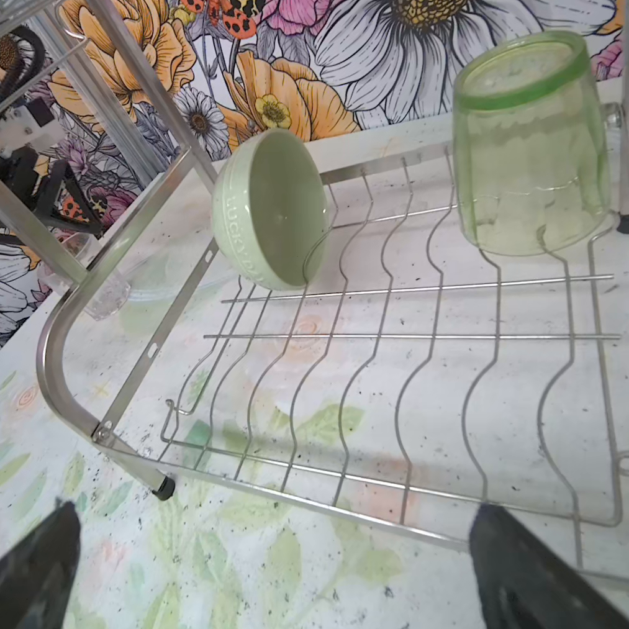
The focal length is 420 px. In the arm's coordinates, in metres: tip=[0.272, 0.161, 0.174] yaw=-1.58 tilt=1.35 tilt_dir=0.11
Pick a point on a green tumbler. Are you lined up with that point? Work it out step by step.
Green tumbler: at (530, 140)
Where the gripper would land if lowered straight down: below the image
Gap right in the image ≈ 0.123 m
Gap up in the image ≈ 0.168 m
Image right, in the arm's axes = (cos(yaw), sin(yaw)) = (cos(-1.58), sin(-1.58)) = (-0.009, -1.000)
Image up, in the arm's axes = (-sin(yaw), cos(yaw)) = (1.000, -0.009)
Move = gap right × image right + gap up × image up = 0.123 × (-0.009, -1.000) + 0.168 × (1.000, -0.009) = (0.167, -0.125) m
New position = tip + move = (0.272, 0.161) + (0.167, -0.125) = (0.439, 0.036) m
Distance to move = √(0.167² + (-0.125)²) = 0.209 m
Lined up (within 0.02 m)? 0.209 ≥ 0.02, so no
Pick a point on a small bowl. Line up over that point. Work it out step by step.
Small bowl: at (290, 220)
Where the gripper would land if lowered straight down: below the image
Gap right in the image ≈ -0.028 m
Gap up in the image ≈ 0.267 m
Image right, in the arm's axes = (cos(yaw), sin(yaw)) = (cos(-1.58), sin(-1.58)) = (-0.009, -1.000)
Image up, in the arm's axes = (-sin(yaw), cos(yaw)) = (1.000, -0.009)
Move = gap right × image right + gap up × image up = -0.028 × (-0.009, -1.000) + 0.267 × (1.000, -0.009) = (0.267, 0.026) m
New position = tip + move = (0.272, 0.161) + (0.267, 0.026) = (0.539, 0.187) m
Distance to move = √(0.267² + 0.026²) = 0.268 m
Lined up before moving (within 0.02 m)? 0.268 ≥ 0.02, so no
